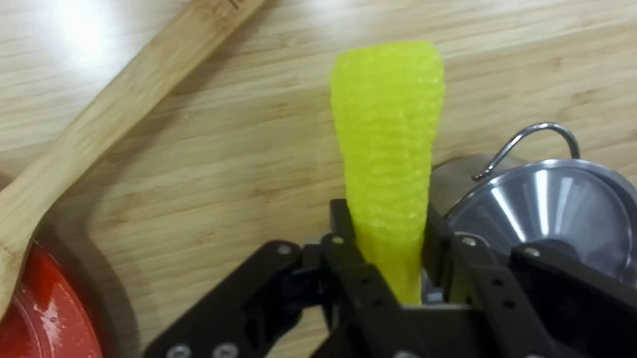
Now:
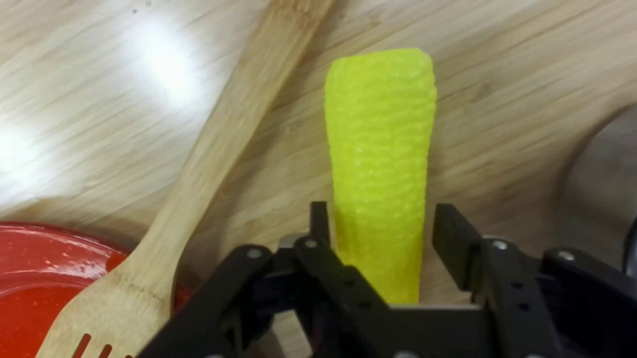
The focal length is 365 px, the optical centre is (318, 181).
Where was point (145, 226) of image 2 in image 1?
[10, 177]
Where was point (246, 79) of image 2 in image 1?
[154, 59]
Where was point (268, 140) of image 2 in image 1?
[165, 121]
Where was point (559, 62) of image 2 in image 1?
hidden
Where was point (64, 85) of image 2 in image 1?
out of view
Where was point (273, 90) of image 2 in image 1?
[179, 76]
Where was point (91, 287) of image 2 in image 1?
out of view
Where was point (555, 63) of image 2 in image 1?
hidden
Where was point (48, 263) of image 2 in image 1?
out of view
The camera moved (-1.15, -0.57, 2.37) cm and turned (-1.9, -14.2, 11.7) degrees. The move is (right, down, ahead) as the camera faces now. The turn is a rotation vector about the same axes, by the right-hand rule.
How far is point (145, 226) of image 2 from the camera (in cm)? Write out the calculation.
Match in image 1: (10, 177)
Lens distortion: small
With the camera's turn undone = (10, 177) rotated by (1.9, 14.2, -11.7) degrees = (144, 211)
Parallax in y = 211 − 226 = -15 px
Pixels from centre = 211 − 181 = 30 px
Depth = (focal length × move down − pixels from centre × move ahead) / parallax = (365 × (-0.57) − 30 × 2.37) / (-15) = (-208.05 − 71.1) / (-15) = -279.15 / (-15) = 18.6 cm
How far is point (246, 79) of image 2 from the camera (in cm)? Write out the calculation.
Match in image 1: (154, 59)
Lens distortion: small
With the camera's turn undone = (154, 59) rotated by (1.9, 14.2, -11.7) degrees = (232, 81)
Parallax in x = 232 − 246 = -14 px
Pixels from centre = 232 − 318 = -86 px
Depth = (focal length × move right − pixels from centre × move ahead) / parallax = (365 × (-1.15) − (-86) × 2.37) / (-14) = (-419.75 − (-203.82)) / (-14) = -215.93 / (-14) = 15.4 cm
